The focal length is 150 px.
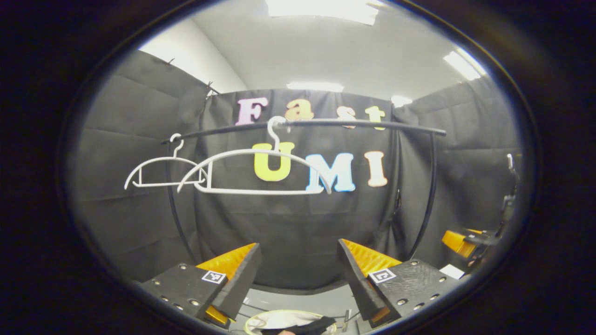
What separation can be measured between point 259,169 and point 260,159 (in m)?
0.08

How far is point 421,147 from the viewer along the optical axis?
32.87 inches

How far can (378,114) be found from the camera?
1.07 m

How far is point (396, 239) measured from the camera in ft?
2.91

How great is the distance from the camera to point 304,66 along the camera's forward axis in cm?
226.9

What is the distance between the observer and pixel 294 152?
3.614 feet

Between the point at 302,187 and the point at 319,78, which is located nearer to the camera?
the point at 302,187

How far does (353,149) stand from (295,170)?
48.0 centimetres

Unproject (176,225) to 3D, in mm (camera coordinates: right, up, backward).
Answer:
(-836, -439, -703)

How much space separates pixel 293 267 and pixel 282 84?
3730 millimetres

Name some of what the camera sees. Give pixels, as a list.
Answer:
- larger hanger [253,174]
- smaller hanger [161,172]

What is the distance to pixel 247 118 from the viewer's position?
119.0 centimetres

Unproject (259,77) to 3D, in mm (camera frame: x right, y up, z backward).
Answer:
(-847, 2332, -2648)

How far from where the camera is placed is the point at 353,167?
106.0 cm

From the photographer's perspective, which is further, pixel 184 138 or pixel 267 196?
pixel 267 196

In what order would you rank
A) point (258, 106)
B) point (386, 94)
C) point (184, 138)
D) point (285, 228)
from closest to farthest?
point (184, 138)
point (285, 228)
point (258, 106)
point (386, 94)

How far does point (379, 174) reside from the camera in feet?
3.46

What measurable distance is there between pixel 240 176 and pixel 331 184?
0.68 metres
